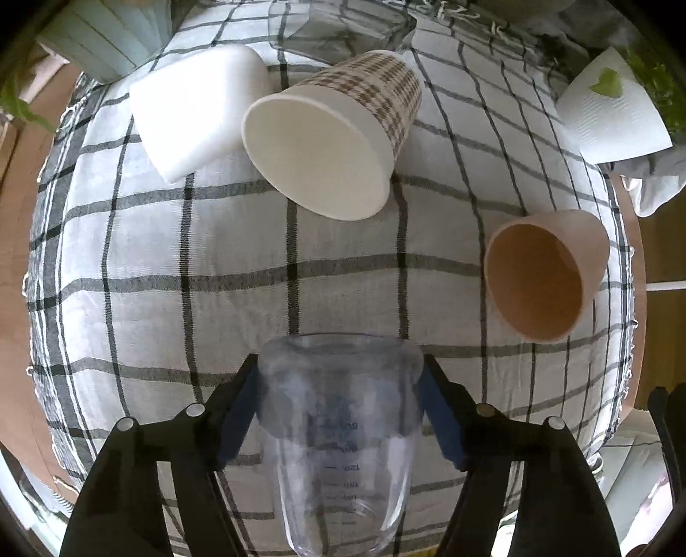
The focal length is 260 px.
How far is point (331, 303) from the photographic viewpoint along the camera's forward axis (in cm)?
13.9

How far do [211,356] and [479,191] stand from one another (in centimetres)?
20.0

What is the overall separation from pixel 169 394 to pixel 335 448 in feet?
0.352

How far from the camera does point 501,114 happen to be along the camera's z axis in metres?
0.170

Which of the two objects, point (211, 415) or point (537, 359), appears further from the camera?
point (537, 359)

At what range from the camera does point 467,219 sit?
15.4 centimetres

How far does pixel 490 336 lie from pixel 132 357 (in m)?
0.228

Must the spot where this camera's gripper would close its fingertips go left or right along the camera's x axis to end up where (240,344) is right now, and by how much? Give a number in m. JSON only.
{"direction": "left", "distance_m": 0.052}

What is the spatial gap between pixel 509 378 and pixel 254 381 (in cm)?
17.2

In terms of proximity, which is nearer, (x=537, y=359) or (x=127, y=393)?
(x=127, y=393)

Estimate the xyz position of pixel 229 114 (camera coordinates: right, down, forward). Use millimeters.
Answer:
(-49, -78, 90)

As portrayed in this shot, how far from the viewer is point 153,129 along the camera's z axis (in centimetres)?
7.8

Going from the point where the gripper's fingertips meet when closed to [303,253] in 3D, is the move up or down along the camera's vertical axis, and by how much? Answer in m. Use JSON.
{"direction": "up", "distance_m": 0.054}

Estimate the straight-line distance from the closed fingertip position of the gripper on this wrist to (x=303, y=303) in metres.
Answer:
0.034

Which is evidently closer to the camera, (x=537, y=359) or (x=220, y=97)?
(x=220, y=97)

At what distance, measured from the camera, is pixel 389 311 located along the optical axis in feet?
0.471

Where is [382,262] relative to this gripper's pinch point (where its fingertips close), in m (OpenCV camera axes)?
(0.023, -0.050, 0.013)

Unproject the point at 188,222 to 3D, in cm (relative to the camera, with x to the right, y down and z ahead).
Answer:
(-8.5, -3.8, 12.6)

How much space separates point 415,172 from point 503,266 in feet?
0.273

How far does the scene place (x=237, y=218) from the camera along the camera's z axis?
5.18 inches

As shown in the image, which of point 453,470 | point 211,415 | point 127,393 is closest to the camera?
point 211,415

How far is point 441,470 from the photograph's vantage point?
0.146m

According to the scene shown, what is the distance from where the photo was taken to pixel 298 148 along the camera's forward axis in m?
0.096

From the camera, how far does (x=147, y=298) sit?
0.398 ft

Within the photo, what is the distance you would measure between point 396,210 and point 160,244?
0.454 feet

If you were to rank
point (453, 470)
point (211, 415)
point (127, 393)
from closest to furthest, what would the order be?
point (211, 415) < point (127, 393) < point (453, 470)

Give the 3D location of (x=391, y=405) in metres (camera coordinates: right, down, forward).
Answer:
(0.018, 0.041, 0.087)
